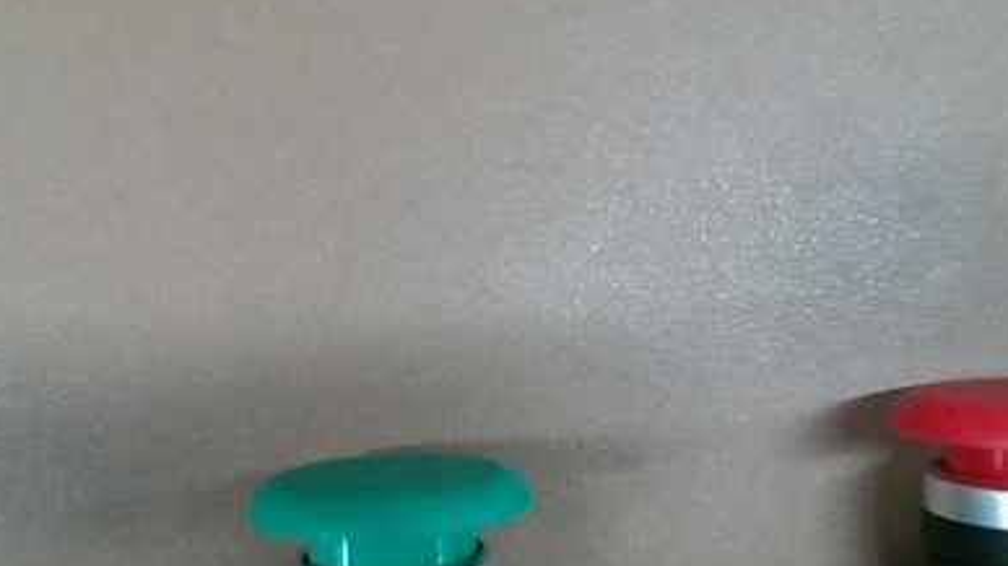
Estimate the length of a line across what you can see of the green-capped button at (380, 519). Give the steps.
Physical span ~ 3.5 cm
Opposite edges: (250, 519), (513, 519)
Apparent span = 513 - 250 = 263 px
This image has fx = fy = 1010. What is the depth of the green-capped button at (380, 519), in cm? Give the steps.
Distance from the camera = focal length * physical span / apparent span = 1010 * 3.5 / 263 = 13.4 cm
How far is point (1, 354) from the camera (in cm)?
15.5
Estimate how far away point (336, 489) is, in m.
0.135
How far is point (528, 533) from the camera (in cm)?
15.9
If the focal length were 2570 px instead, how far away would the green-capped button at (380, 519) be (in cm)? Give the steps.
Distance from the camera = focal length * physical span / apparent span = 2570 * 3.5 / 263 = 34.2 cm
